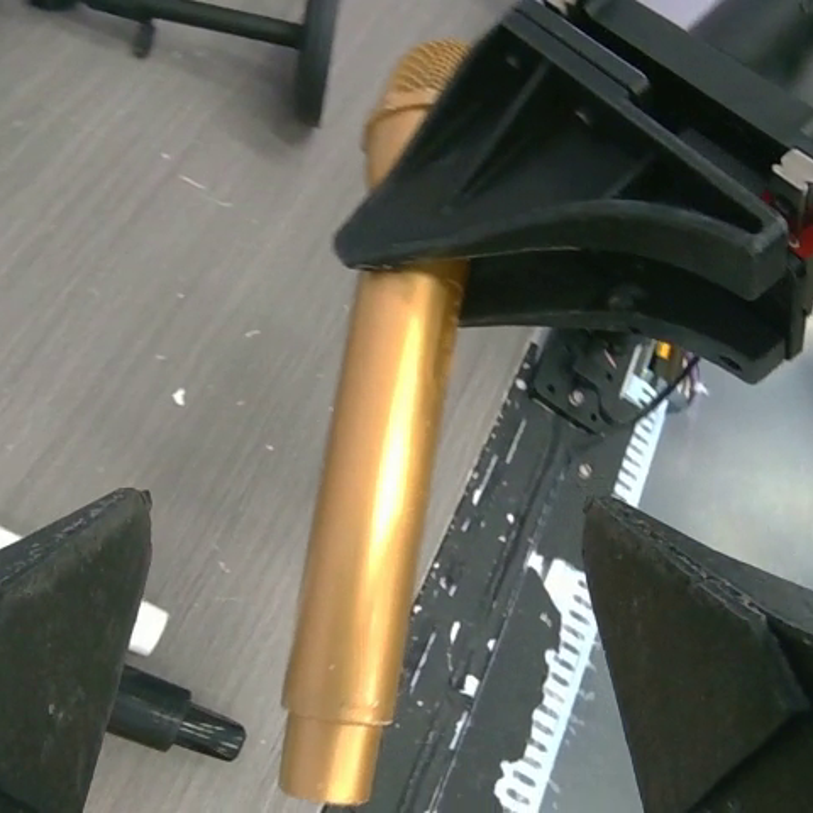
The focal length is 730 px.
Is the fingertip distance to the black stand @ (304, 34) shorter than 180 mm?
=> No
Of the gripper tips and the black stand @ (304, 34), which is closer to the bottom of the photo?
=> The gripper tips are nearer the bottom of the photo than the black stand @ (304, 34).
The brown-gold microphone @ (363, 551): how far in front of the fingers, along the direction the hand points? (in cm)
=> 1.6 cm or so.
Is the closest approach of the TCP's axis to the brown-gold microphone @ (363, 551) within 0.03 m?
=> No
